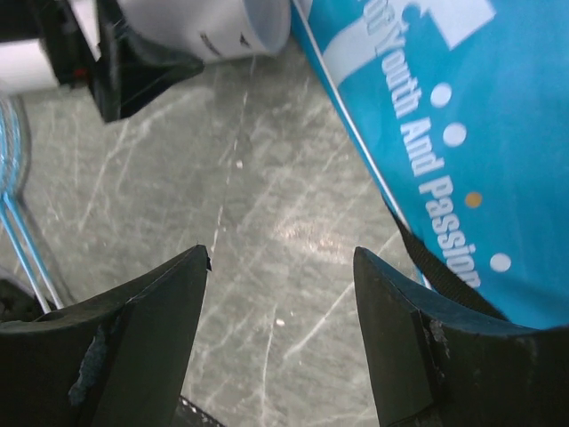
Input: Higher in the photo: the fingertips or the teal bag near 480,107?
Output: The teal bag near 480,107.
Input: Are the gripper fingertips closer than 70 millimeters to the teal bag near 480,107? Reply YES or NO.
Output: NO.
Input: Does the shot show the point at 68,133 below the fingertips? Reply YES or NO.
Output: NO.
